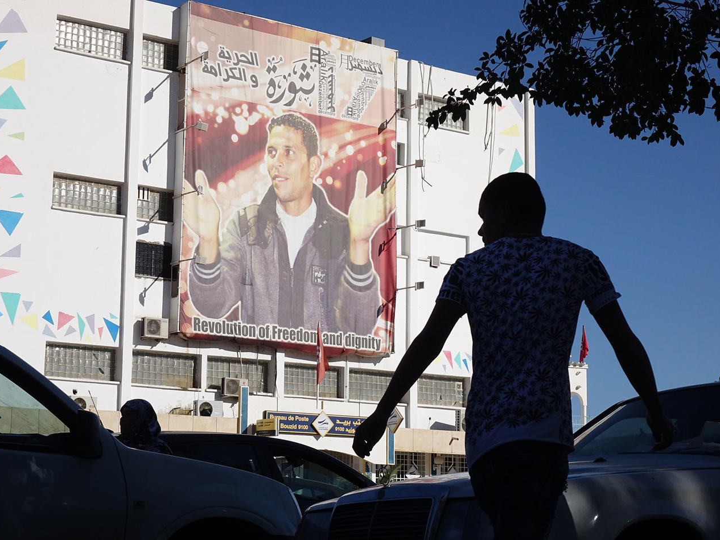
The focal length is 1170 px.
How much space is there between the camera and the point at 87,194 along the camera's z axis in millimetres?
38101

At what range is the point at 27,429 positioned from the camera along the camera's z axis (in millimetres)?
5663

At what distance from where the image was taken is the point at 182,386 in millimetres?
38895

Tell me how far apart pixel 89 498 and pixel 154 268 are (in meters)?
33.7

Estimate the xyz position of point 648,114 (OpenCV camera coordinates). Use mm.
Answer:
(3114, -1683, 12528)

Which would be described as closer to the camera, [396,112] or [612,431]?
[612,431]

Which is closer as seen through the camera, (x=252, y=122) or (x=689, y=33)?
(x=689, y=33)

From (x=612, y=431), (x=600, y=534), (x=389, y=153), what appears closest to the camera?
(x=600, y=534)

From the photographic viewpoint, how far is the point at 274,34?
41.9 meters

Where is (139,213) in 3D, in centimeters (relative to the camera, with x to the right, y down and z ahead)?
(-732, -187, 3906)

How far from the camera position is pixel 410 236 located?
4446 cm

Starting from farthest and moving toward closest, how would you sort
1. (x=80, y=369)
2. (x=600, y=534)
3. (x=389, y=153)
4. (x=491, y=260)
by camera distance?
(x=389, y=153) > (x=80, y=369) > (x=600, y=534) > (x=491, y=260)

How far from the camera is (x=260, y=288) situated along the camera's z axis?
4011 centimetres

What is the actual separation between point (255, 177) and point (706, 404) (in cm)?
3464

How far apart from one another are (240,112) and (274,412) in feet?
33.9

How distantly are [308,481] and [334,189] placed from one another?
32.2 m

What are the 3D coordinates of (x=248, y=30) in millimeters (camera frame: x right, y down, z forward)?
(-3915, -8417, 41155)

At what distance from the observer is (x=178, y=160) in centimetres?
3931

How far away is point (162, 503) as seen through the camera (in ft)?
20.0

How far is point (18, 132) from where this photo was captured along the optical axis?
1447 inches

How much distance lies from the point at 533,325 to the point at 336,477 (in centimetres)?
682

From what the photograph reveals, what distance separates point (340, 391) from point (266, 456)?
32601mm

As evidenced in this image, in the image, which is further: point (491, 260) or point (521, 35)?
point (521, 35)
